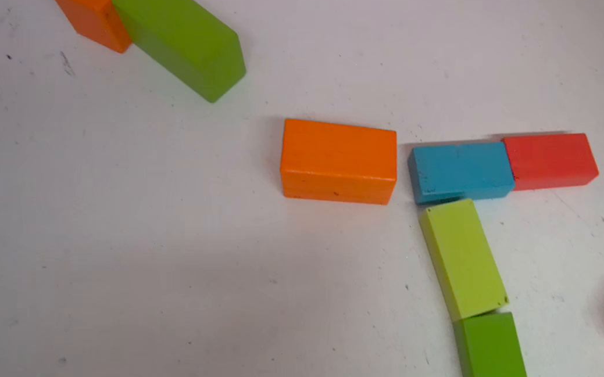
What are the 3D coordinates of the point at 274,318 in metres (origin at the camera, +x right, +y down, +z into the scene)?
(-0.013, 0.062, 0.200)

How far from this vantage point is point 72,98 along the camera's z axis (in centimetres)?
25.8

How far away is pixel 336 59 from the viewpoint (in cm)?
27.1

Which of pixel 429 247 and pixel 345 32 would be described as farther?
pixel 345 32

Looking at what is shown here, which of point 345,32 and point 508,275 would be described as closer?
point 508,275

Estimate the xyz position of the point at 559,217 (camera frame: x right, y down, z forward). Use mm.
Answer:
(163, 16, 218)

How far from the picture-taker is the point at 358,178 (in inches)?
7.91

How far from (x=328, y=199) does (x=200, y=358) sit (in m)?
0.099

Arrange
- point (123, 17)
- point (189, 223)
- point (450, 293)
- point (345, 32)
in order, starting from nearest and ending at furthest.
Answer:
point (450, 293), point (189, 223), point (123, 17), point (345, 32)

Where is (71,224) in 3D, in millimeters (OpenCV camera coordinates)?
(-110, 19, 226)

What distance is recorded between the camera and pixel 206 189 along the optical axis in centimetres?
23.3

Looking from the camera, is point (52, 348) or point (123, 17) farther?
point (123, 17)

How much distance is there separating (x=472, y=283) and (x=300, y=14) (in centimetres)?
20.3

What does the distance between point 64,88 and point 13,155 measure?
4.4cm

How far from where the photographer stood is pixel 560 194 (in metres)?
0.224

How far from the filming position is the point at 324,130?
212 millimetres

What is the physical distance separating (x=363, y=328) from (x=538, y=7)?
0.273m

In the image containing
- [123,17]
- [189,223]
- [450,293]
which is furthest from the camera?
[123,17]

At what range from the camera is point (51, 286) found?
0.696 feet

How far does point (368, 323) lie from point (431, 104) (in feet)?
0.466

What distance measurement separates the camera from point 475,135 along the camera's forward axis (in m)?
0.245

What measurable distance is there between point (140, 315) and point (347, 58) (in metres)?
0.188

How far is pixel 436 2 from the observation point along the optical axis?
0.293 m
